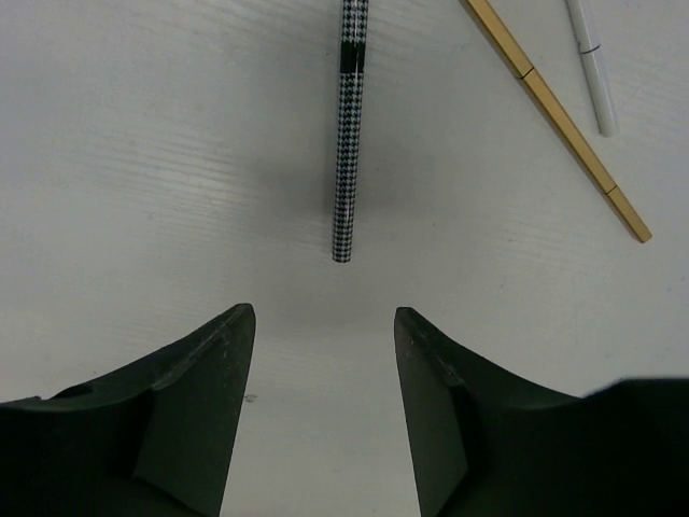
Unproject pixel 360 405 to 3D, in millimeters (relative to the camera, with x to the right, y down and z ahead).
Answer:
(12, 85, 255)

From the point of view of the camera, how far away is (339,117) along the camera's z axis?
17.2cm

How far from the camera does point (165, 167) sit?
179 millimetres

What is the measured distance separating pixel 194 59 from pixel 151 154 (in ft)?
0.140

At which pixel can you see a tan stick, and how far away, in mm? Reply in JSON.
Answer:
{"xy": [554, 108], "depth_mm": 178}

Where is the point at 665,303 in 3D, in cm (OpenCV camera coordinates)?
(18.7, 2.2, 23.9)

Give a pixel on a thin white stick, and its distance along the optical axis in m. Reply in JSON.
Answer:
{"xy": [592, 65], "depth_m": 0.174}

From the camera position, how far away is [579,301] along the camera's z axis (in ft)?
0.762

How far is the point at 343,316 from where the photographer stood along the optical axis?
223mm

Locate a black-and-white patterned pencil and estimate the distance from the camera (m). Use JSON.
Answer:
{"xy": [346, 140], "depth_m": 0.175}

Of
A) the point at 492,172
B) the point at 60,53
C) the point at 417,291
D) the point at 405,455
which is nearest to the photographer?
the point at 60,53

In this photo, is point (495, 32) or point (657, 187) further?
point (657, 187)

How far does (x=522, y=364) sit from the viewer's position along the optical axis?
25.1 cm

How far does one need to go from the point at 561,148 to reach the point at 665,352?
16.2cm

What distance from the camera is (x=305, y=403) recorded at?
0.819 ft

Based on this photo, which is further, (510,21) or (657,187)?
(657,187)

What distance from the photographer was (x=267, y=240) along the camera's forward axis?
0.652ft

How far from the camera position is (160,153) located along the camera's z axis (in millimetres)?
176

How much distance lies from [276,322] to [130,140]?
109 mm

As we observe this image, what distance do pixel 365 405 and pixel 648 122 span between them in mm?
206
